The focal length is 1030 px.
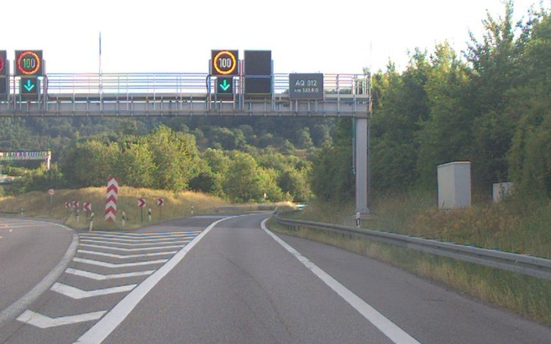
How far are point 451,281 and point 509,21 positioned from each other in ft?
89.8

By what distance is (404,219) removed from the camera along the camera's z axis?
43.9 metres

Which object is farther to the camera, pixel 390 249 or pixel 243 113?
pixel 243 113

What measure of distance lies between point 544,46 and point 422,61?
22.0m

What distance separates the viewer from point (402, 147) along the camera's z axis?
5756 cm

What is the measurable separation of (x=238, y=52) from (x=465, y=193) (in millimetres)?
17738

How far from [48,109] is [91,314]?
128ft

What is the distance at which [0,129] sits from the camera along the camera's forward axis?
52083mm

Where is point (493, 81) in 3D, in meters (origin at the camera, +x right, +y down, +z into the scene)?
(9.06, -3.60, 43.24)

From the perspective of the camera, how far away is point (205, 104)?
5245cm

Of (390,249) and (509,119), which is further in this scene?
(509,119)

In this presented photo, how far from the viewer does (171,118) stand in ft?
173

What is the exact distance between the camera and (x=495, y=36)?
151 ft

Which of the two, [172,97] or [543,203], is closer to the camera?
[543,203]

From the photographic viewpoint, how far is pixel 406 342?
1201 centimetres

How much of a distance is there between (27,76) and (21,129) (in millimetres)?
2555

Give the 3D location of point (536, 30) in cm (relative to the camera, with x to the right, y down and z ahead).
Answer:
(1049, -543, 4175)

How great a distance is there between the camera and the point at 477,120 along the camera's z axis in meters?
42.7

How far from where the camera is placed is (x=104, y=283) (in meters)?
20.0

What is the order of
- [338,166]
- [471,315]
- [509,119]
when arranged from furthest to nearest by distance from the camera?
[338,166], [509,119], [471,315]

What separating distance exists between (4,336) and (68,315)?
236cm

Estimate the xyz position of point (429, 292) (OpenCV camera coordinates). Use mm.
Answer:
(2913, 2180, 19541)

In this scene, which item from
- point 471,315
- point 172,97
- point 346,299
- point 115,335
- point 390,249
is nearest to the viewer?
point 115,335
